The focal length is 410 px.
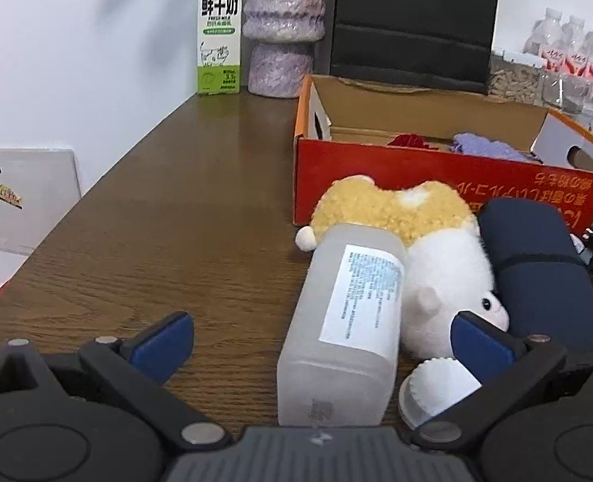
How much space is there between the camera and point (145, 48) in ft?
2.272

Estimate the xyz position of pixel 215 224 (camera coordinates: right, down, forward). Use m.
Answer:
(-0.063, -0.012, 0.308)

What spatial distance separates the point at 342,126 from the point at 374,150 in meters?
0.234

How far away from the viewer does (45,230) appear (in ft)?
3.115

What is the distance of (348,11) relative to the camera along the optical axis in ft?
1.773

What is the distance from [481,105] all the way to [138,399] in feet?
1.649

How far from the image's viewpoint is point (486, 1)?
0.494m

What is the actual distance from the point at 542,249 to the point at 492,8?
480 millimetres

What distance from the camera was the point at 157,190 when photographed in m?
0.352

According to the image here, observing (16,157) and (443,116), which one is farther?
(16,157)

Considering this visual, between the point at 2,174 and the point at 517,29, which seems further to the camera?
the point at 2,174

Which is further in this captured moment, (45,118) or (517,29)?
(45,118)

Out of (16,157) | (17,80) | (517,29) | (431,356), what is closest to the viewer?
(431,356)

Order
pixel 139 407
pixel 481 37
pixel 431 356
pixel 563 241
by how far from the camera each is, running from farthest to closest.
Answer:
pixel 481 37 > pixel 563 241 > pixel 431 356 > pixel 139 407

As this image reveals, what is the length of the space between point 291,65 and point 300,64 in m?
0.015

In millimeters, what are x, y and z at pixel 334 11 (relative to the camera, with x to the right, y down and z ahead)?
(55, -356, 556)

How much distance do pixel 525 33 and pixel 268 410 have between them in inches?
30.61

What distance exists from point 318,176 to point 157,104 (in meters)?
0.609

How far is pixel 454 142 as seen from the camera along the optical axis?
47.4 centimetres

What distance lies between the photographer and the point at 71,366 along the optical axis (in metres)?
0.086

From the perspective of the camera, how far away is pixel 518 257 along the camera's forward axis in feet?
0.724

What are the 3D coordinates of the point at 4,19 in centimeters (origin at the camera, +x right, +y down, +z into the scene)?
(-69.3, -49.1, 65.1)

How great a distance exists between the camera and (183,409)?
0.070 metres
